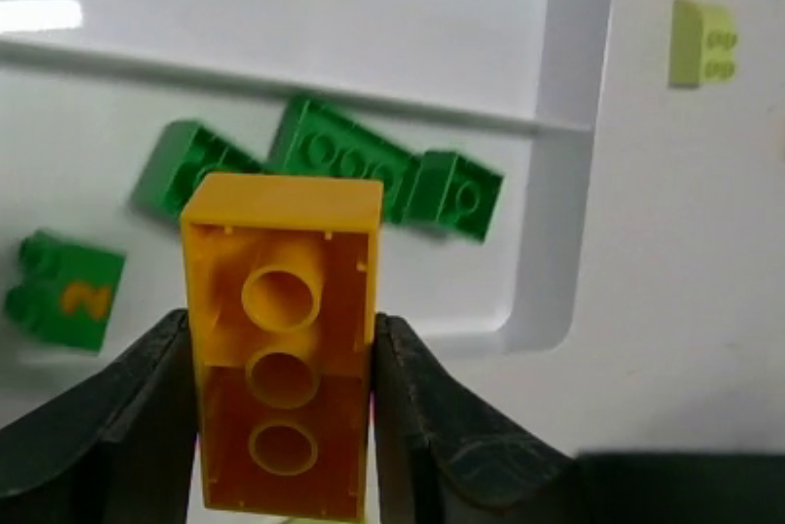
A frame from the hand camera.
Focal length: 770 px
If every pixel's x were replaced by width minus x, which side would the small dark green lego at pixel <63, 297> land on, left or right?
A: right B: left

A

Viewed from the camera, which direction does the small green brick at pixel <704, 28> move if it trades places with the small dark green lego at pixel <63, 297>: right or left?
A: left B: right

A

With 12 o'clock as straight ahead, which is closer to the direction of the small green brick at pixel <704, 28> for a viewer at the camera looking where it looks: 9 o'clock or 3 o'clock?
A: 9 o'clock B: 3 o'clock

B

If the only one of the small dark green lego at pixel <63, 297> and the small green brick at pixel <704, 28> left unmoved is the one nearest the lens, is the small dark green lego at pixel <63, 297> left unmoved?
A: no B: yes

B

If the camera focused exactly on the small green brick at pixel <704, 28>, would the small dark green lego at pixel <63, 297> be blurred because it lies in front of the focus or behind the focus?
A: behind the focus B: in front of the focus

B

